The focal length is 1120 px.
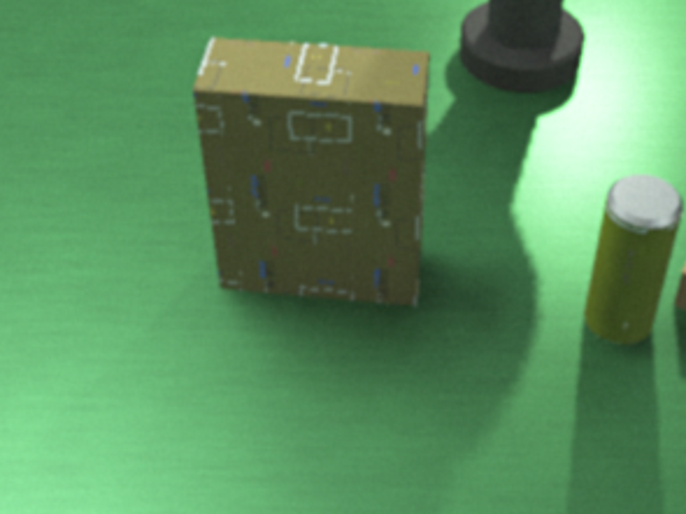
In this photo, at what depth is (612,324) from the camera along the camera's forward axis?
842mm

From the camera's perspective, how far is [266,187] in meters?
0.82

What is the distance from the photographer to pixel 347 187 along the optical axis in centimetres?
80.5

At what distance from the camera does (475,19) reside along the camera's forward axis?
1094mm

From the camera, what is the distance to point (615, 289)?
81.7 cm

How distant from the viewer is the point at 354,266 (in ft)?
2.84

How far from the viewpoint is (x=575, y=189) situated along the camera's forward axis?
977mm

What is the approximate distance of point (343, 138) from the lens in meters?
0.77

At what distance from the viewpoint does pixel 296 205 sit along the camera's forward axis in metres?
0.83
